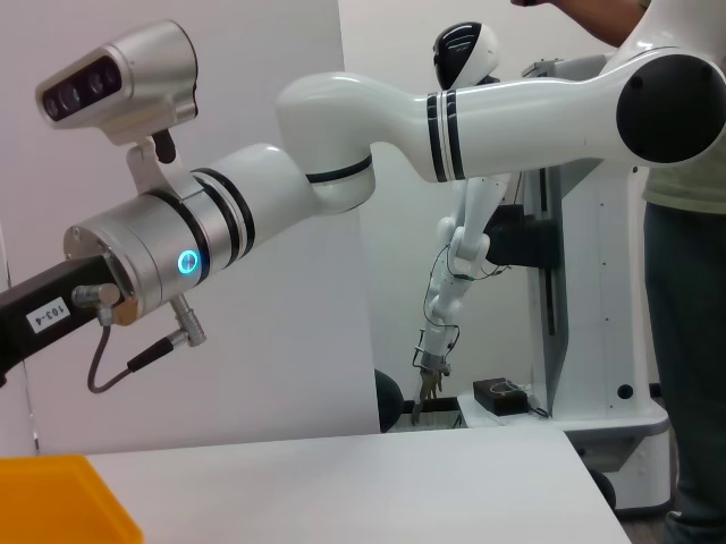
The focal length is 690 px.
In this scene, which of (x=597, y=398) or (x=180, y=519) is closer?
(x=180, y=519)

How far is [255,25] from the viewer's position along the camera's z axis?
0.738m

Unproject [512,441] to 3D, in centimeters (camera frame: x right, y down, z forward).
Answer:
(16.1, 17.1, 71.3)

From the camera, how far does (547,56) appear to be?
242.1cm

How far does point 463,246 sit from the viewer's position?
184.2 cm

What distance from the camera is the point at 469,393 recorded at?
7.565 feet

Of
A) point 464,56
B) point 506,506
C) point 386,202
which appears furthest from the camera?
point 386,202

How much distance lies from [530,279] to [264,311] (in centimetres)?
143.0

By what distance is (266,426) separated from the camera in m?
0.804

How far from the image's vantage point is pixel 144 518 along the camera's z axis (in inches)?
24.82

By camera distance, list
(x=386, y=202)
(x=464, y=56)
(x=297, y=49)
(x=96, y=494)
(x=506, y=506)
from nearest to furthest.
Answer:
1. (x=96, y=494)
2. (x=506, y=506)
3. (x=297, y=49)
4. (x=464, y=56)
5. (x=386, y=202)

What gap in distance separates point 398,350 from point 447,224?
2.198 ft

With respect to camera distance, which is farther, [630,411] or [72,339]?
[630,411]

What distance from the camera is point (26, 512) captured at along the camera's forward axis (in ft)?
1.551

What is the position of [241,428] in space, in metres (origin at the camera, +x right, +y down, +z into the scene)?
(-0.132, 0.179, 0.805)

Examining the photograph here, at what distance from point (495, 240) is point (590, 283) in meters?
0.293

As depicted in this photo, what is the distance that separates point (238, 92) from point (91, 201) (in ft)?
0.670

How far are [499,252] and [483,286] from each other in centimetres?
66.6

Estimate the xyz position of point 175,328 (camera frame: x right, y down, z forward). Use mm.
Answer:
(-206, 61, 793)

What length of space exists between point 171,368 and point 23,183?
26.3 centimetres

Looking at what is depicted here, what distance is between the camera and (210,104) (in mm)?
752

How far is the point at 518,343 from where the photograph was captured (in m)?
2.639

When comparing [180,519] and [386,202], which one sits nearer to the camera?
[180,519]
